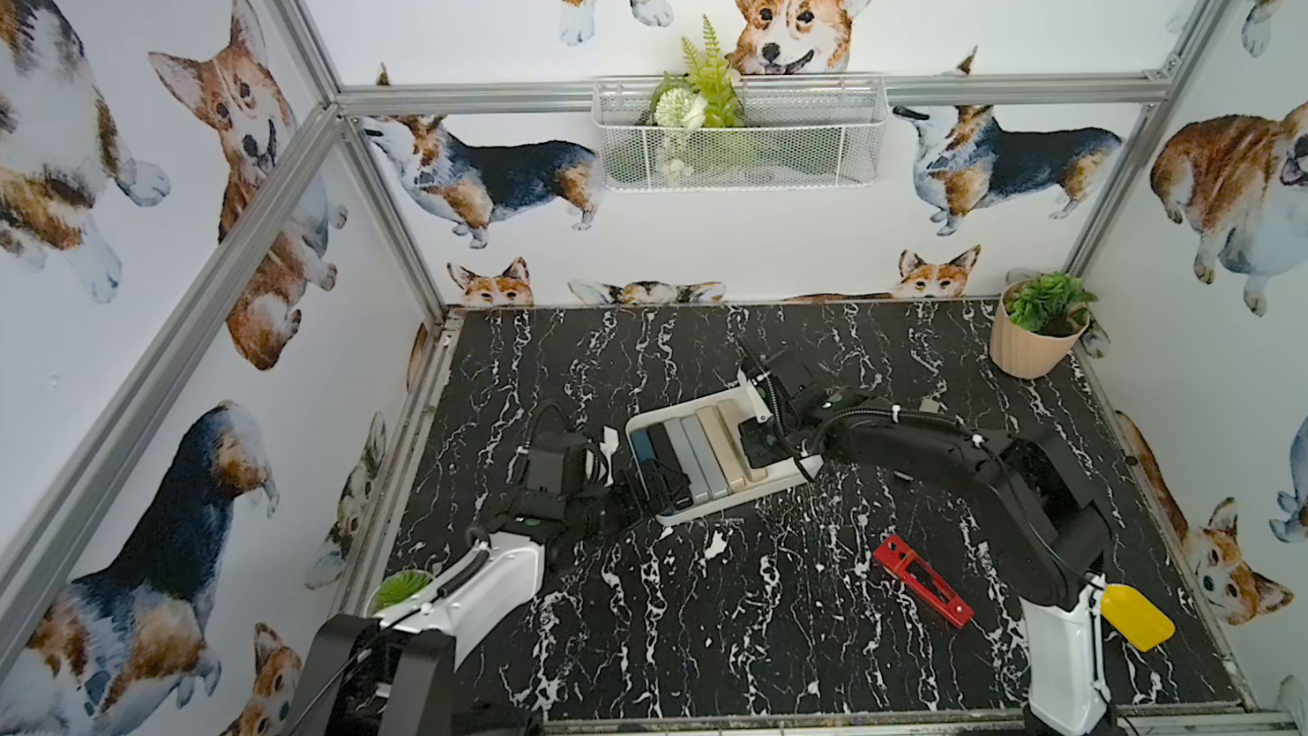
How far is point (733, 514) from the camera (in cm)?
96.9
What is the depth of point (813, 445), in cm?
71.1
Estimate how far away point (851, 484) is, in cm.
100.2
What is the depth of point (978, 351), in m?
1.18
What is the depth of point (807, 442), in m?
0.71
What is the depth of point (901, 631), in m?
0.86
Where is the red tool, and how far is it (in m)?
(893, 554), 0.913 m
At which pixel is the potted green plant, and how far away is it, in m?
(1040, 319), 1.032 m
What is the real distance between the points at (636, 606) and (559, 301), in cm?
62.6
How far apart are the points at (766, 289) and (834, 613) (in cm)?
61.6
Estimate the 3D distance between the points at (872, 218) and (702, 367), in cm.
39.6
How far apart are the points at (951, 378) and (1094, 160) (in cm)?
41.6
